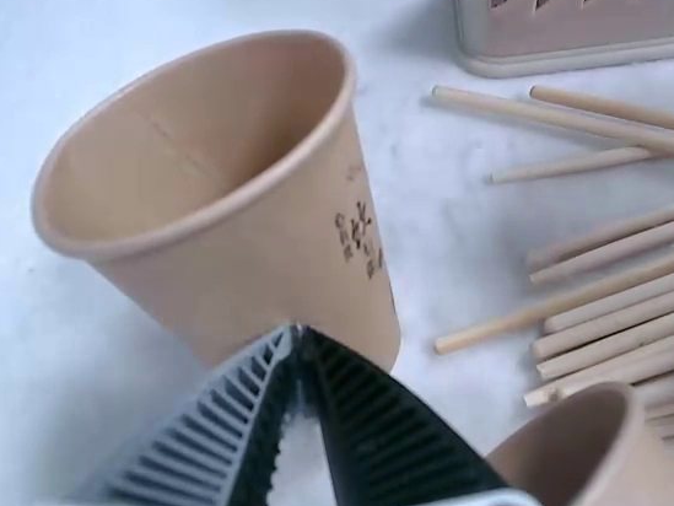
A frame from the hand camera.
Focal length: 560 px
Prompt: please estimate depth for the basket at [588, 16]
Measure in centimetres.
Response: Around 17.2 centimetres.

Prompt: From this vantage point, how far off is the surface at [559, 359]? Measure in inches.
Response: Around 6.2 inches.

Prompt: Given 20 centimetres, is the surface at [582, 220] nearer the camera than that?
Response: yes

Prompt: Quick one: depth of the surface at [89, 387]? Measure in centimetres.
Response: The surface at [89, 387] sits about 17.4 centimetres away.

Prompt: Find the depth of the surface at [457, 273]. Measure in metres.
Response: About 0.169 metres from the camera.

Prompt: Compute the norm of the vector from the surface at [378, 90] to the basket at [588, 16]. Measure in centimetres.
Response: It's about 6.8 centimetres.

